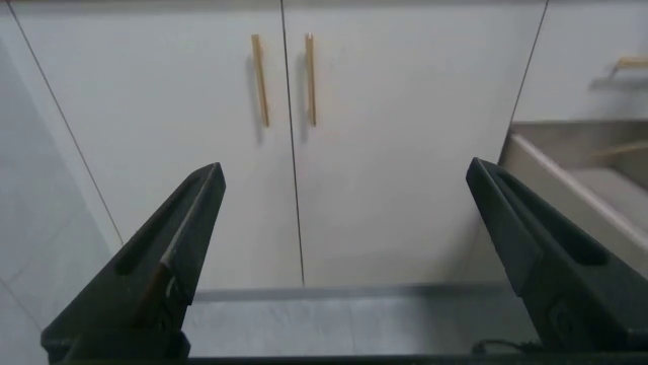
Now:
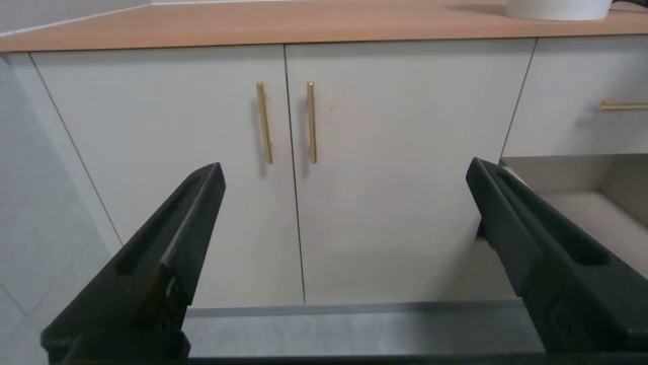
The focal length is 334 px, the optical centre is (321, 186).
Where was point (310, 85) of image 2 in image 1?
[309, 39]
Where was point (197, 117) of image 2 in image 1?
[190, 75]
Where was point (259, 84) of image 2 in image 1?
[255, 37]
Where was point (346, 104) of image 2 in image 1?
[347, 61]
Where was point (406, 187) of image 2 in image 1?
[410, 155]
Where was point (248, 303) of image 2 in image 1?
[245, 285]
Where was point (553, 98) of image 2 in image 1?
[568, 55]
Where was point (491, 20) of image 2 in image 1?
out of view
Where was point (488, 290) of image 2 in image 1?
[496, 271]
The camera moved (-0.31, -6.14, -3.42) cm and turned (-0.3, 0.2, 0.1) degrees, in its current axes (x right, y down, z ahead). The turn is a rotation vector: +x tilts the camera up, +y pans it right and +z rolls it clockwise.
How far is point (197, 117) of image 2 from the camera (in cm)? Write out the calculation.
Match in image 1: (190, 75)
Lens distortion: small
Without the rotation = (190, 75) rotated by (0.3, -0.2, -0.1) degrees = (188, 73)
Disparity in y = 73 − 117 = -44 px
Pixels from centre = 73 − 186 = -113 px
Depth = (focal length × move down − pixels from centre × move ahead) ÷ disparity = (334 × (-6.14) − (-113) × (-3.42)) ÷ (-44) = (-2050.76 − 386.46) ÷ (-44) = -2437.22 ÷ (-44) = 55.4 cm
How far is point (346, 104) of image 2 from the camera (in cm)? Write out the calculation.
Match in image 1: (347, 61)
Lens distortion: small
Without the rotation = (347, 61) rotated by (0.3, -0.2, -0.1) degrees = (346, 59)
Disparity in y = 59 − 104 = -45 px
Pixels from centre = 59 − 186 = -127 px
Depth = (focal length × move down − pixels from centre × move ahead) ÷ disparity = (334 × (-6.14) − (-127) × (-3.42)) ÷ (-45) = (-2050.76 − 434.34) ÷ (-45) = -2485.1 ÷ (-45) = 55.2 cm
